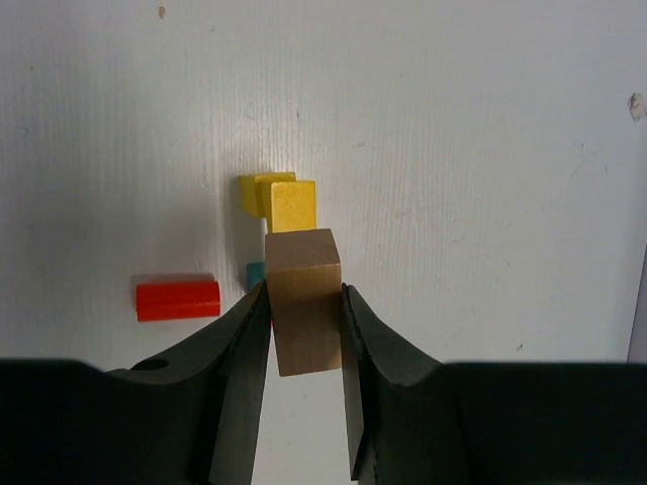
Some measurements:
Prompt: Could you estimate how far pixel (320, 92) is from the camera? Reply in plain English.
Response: The distance from the camera to pixel (320, 92) is 27.8 cm.

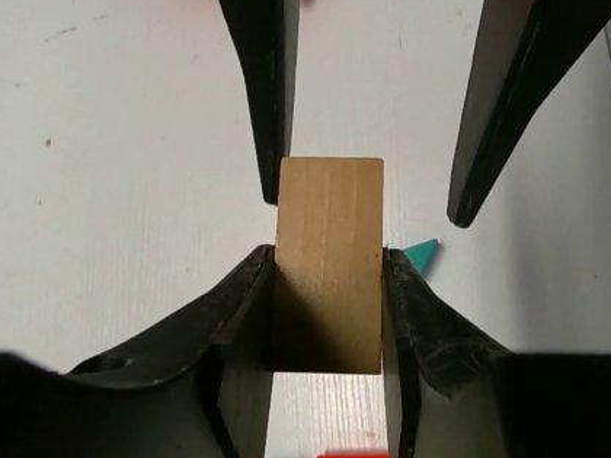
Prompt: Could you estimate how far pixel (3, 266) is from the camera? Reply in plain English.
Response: The distance from the camera to pixel (3, 266) is 51.9 cm.

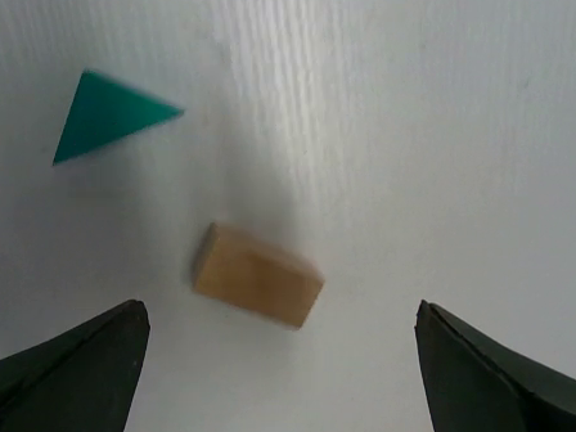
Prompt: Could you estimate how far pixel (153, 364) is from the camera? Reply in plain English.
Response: The distance from the camera to pixel (153, 364) is 23.0 cm.

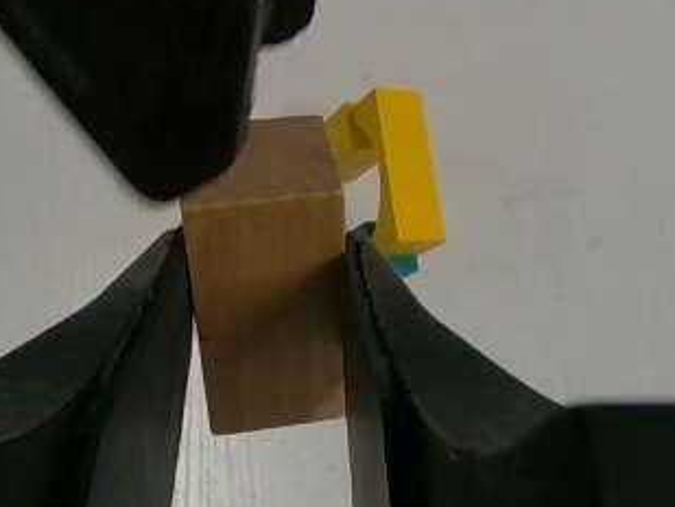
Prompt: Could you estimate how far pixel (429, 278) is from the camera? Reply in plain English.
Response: The distance from the camera to pixel (429, 278) is 46.9 cm.

